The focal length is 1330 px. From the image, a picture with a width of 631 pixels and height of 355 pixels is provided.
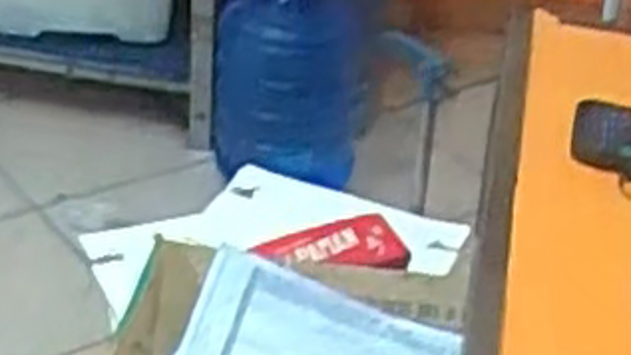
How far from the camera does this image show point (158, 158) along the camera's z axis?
8.171 feet

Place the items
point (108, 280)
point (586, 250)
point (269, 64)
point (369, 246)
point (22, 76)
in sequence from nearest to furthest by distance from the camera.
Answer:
point (586, 250), point (369, 246), point (108, 280), point (269, 64), point (22, 76)

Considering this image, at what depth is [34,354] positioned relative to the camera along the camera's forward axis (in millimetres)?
2088

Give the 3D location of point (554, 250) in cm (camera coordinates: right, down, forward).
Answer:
(18.3, 5.6, 101.6)

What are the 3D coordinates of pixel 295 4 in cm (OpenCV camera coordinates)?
(-3.2, -27.6, 214.0)

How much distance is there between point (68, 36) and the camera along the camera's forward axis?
8.750 ft

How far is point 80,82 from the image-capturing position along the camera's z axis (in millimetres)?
2703

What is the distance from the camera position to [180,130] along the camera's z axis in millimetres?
2665

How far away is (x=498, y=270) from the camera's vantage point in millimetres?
818

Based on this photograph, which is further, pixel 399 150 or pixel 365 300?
pixel 399 150

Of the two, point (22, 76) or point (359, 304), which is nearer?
point (359, 304)

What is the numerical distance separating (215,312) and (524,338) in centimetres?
23.7

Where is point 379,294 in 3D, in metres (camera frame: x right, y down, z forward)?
(0.051, 0.094, 1.067)

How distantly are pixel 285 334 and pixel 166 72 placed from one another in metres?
1.60

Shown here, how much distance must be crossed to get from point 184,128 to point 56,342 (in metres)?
0.68

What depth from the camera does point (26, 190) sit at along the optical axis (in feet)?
7.76

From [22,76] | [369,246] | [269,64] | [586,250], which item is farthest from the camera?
[22,76]

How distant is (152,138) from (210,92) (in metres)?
0.21

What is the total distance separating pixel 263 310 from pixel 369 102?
137.0 cm

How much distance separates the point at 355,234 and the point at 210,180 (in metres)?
1.07

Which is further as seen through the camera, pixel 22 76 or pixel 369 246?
pixel 22 76

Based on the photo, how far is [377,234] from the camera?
124.5cm

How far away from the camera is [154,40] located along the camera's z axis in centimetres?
249.9
